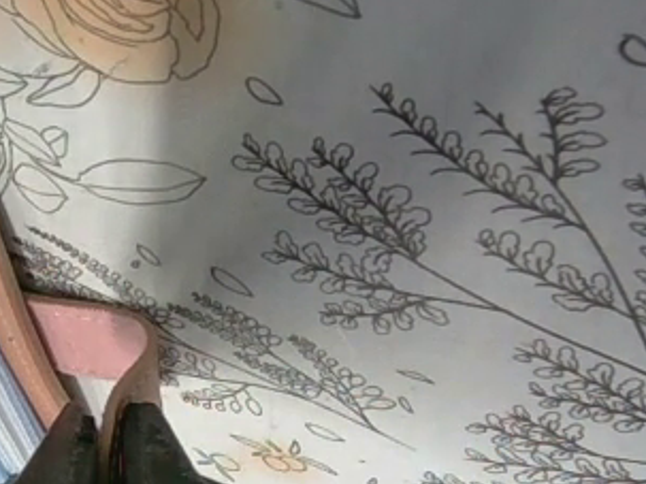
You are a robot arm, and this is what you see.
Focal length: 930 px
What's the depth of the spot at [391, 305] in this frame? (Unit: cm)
Approximately 12.6 cm.
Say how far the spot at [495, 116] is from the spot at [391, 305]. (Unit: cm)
Approximately 3.5 cm.
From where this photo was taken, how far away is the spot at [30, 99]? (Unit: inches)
Approximately 4.7 in.
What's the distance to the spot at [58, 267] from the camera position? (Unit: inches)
Approximately 5.8 in.
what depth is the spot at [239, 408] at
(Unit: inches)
Approximately 6.3 in.
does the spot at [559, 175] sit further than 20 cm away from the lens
No.
